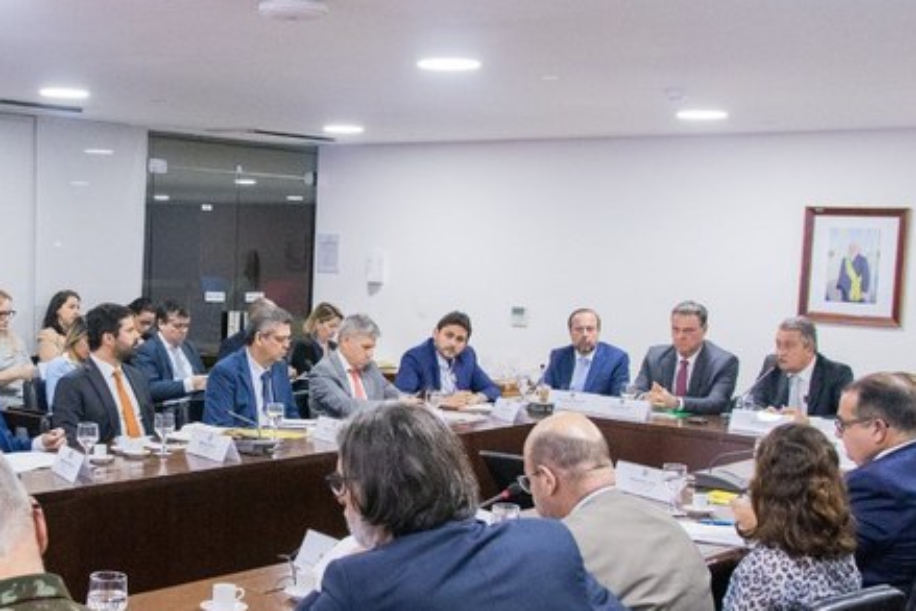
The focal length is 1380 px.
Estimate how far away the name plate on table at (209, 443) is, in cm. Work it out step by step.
Edge pixels: (187, 439), (239, 455)
Actual size ≈ 21.2 cm
Size in the image = sqrt((239 - 187)^2 + (455 - 439)^2) = 54 px
Depth = focal length * actual size / size in the image = 1380 * 21.2 / 54 = 541.8 cm
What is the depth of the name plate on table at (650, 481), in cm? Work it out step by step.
Edge pixels: (615, 473), (682, 491)
Actual size ≈ 23.7 cm
Size in the image = sqrt((682 - 615)^2 + (491 - 473)^2) = 69 px
Depth = focal length * actual size / size in the image = 1380 * 23.7 / 69 = 474.0 cm
